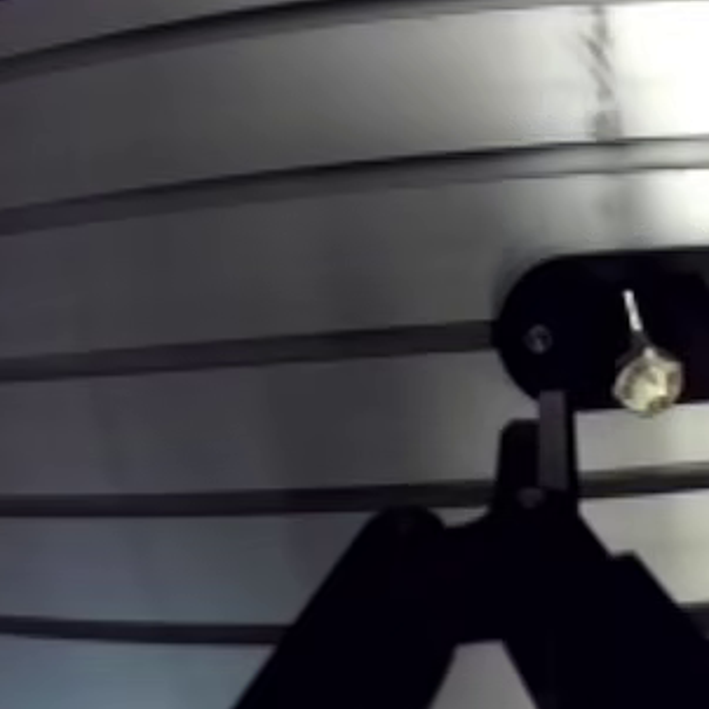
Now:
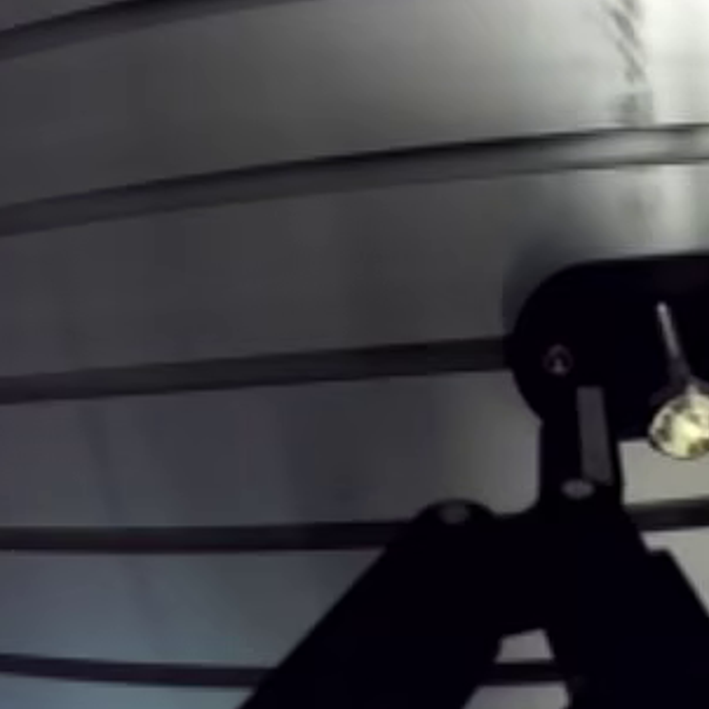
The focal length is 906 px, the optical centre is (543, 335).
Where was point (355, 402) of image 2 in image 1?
[356, 381]
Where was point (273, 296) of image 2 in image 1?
[285, 286]
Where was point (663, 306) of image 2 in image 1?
[629, 293]
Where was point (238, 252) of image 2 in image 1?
[255, 246]
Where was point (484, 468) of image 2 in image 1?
[471, 437]
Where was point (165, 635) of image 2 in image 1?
[175, 600]
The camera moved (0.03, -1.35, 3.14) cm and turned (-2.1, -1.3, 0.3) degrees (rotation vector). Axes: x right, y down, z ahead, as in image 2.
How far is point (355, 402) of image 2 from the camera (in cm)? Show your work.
In image 1: (356, 381)
Lens distortion: small
With the camera's turn undone = (356, 381) rotated by (2.1, 1.3, -0.3) degrees = (378, 349)
Parallax in y = 349 − 402 = -53 px
Pixels from centre = 349 − 335 = 14 px
Depth = (focal length × move down − pixels from centre × move ahead) ÷ parallax = (906 × (-1.35) − 14 × 3.14) ÷ (-53) = (-1223.1 − 43.96) ÷ (-53) = -1267.06 ÷ (-53) = 23.9 cm
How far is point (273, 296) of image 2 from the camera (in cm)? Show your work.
In image 1: (285, 286)
Lens distortion: too large to triangulate
Depth by eye ≈ 22.8 cm
